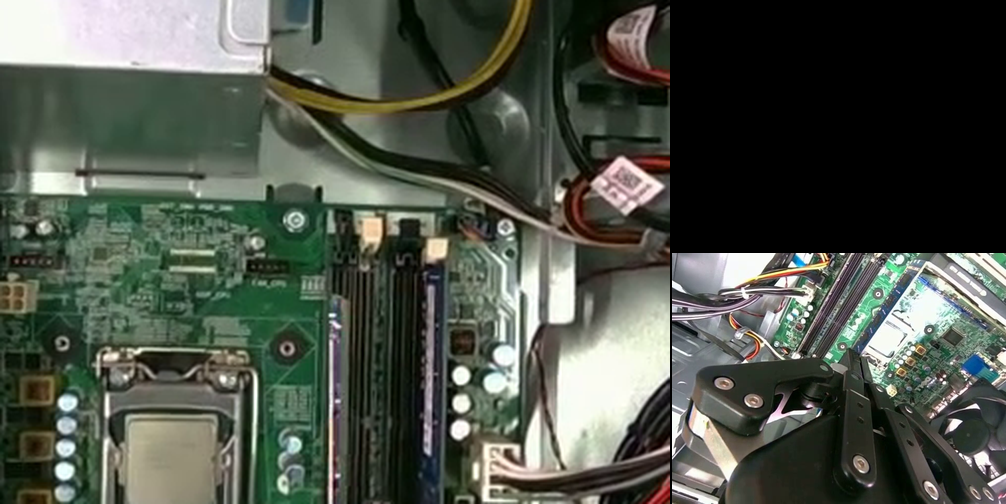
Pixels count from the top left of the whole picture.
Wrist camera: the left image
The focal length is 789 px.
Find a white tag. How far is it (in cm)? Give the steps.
Pixel: (625, 185)
Opposite edges: (606, 169), (645, 201)
Span in the image = √((645 − 606)² + (201 − 169)²) = 50 px
Real span ≈ 1.3 cm
Depth = focal length × real span ÷ span in the image = 789 × 1.3 ÷ 50 = 20.5 cm
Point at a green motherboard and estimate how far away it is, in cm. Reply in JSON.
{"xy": [260, 292], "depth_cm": 26.7}
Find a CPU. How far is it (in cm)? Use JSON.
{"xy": [173, 463], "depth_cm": 25.7}
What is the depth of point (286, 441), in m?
0.26
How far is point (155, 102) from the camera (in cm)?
15.0
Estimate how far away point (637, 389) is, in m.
0.29
